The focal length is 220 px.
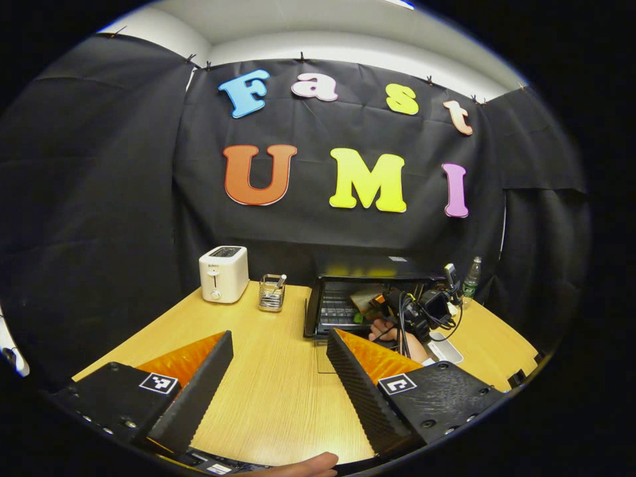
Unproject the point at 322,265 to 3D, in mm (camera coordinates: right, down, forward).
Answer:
(12, 70, 487)

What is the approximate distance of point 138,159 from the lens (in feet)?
1.709

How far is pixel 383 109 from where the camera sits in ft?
2.731

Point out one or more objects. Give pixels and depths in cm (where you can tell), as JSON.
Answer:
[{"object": "table", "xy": [273, 397], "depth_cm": 25.4}, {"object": "open oven", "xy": [353, 297]}]

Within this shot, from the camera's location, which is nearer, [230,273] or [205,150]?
[230,273]

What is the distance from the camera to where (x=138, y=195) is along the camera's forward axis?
56.0 cm

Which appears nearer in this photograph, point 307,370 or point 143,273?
point 307,370

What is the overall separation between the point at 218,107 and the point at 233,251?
2.570ft

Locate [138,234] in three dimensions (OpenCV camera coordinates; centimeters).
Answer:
(-66.7, -2.0, 58.6)

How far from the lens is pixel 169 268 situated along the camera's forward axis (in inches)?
29.34

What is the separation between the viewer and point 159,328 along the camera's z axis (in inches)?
14.09

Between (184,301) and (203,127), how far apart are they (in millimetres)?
828

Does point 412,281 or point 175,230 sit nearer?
point 412,281

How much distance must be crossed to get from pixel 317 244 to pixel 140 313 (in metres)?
0.827

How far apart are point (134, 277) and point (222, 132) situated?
2.627 ft

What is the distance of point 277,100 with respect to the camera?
769mm

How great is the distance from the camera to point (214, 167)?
0.770 m

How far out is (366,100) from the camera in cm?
81.4
